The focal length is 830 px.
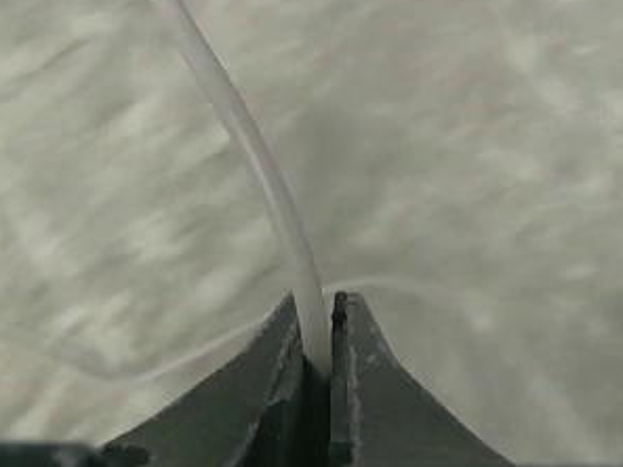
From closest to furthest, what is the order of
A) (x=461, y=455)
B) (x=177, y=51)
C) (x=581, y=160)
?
(x=461, y=455)
(x=581, y=160)
(x=177, y=51)

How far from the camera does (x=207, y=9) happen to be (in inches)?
14.97

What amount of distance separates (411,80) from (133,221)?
0.446 feet

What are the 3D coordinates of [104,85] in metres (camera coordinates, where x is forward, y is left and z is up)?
(0.372, 0.092, 0.066)

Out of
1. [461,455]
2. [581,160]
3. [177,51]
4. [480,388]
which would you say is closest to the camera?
[461,455]

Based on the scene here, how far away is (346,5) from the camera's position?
378 millimetres

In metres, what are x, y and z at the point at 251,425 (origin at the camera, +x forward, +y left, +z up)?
(0.086, 0.006, -0.020)

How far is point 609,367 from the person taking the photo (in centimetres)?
32.7

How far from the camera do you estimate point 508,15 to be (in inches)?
14.70

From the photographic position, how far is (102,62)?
375mm

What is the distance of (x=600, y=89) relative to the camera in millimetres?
361

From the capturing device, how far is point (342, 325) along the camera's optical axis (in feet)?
0.399

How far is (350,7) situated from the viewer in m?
0.378

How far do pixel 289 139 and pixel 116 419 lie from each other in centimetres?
13.5

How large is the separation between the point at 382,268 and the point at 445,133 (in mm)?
67

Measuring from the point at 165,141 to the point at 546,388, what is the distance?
19.1 centimetres

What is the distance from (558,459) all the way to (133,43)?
0.256 m

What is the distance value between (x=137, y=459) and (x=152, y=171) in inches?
11.53

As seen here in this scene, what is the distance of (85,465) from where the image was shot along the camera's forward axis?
0.121 feet

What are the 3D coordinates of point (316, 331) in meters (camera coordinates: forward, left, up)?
(0.120, -0.001, -0.014)

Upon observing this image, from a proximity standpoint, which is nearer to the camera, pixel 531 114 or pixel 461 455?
pixel 461 455

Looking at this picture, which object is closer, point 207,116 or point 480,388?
point 480,388
